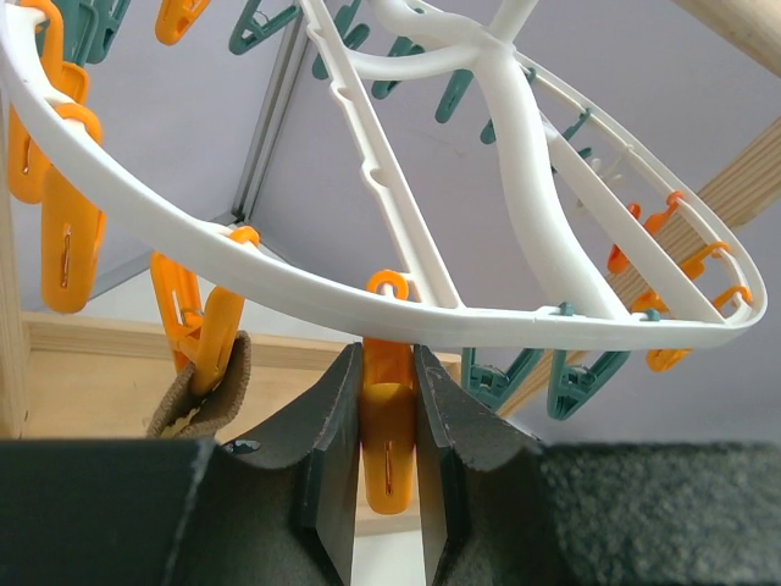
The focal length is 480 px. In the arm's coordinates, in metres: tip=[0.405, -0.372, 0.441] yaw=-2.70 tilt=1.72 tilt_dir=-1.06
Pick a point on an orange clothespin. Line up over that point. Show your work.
Orange clothespin: pixel (204, 348)
Where the gripper would land: (388, 355)
Offset right in the image ≈ -0.053 m
Offset up in the image ≈ 0.002 m
Image right, in the arm's axes = (cos(yaw), sin(yaw)) = (cos(-2.70), sin(-2.70)) = (-0.904, -0.427)
Image up, in the arm's axes = (-sin(yaw), cos(yaw)) = (0.427, -0.904)
Move = offset right × image right + offset up × image up = -0.053 × (-0.904, -0.427) + 0.002 × (0.427, -0.904) = (0.049, 0.021) m
Target = tip + move = (0.405, -0.372) + (0.049, 0.021) = (0.454, -0.351) m
Distance to move = √(0.049² + 0.021²) = 0.053 m
Lined up before the move (within 0.02 m)? 0.053 ≥ 0.02, so no
